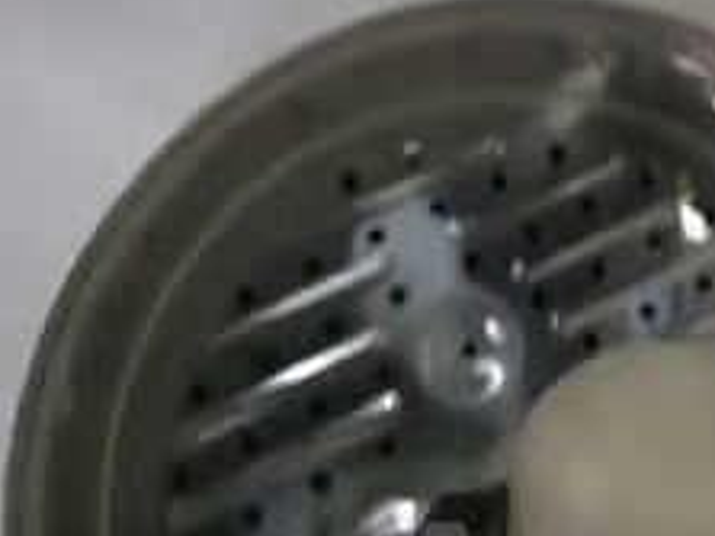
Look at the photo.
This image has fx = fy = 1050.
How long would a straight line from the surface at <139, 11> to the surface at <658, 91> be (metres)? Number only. 0.306
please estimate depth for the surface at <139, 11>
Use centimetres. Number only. 57.3
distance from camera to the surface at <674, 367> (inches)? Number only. 8.7
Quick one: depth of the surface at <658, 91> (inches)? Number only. 14.3
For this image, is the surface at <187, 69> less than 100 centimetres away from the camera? Yes
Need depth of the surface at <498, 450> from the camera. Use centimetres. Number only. 36.8
